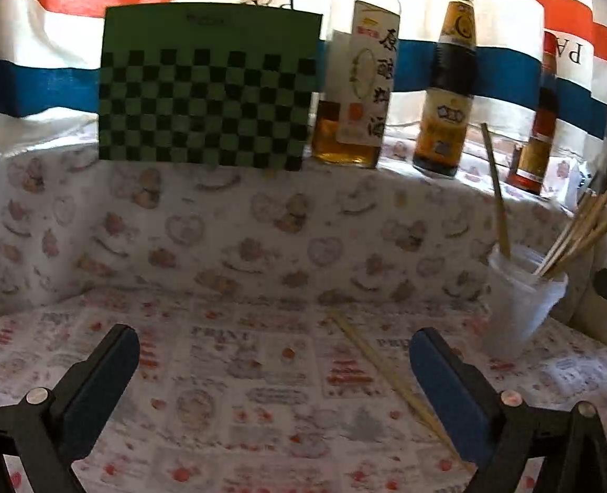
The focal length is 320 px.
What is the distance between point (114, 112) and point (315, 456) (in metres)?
0.295

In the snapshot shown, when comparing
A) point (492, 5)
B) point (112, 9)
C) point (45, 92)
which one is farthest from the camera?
point (492, 5)

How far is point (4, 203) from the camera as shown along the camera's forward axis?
233 millimetres

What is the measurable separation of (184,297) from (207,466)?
189 millimetres

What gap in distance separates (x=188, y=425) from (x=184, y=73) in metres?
0.255

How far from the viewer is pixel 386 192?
0.307 meters

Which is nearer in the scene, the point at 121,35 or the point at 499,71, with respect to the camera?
the point at 121,35

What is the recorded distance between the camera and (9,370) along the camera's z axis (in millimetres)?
172

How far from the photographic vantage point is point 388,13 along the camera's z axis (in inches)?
9.49

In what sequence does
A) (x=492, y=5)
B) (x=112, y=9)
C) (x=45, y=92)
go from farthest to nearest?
(x=492, y=5), (x=45, y=92), (x=112, y=9)

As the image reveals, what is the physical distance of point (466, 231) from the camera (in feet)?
1.140

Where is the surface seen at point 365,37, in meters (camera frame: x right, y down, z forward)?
(0.061, -0.188, 0.245)

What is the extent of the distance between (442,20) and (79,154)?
1.386 ft

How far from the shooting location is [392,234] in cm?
32.8

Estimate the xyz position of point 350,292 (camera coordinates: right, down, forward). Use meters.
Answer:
(0.052, 0.050, 0.348)

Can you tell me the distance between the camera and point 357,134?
0.958ft

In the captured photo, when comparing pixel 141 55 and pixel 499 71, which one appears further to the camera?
pixel 499 71

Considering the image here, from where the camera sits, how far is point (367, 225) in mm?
318

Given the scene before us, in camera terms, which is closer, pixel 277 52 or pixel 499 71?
pixel 277 52

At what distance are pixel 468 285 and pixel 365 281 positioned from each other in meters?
0.155

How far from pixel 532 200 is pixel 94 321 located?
0.537 meters

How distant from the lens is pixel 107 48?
18.1cm

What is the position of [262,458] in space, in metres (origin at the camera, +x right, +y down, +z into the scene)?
(-0.023, 0.137, 0.175)
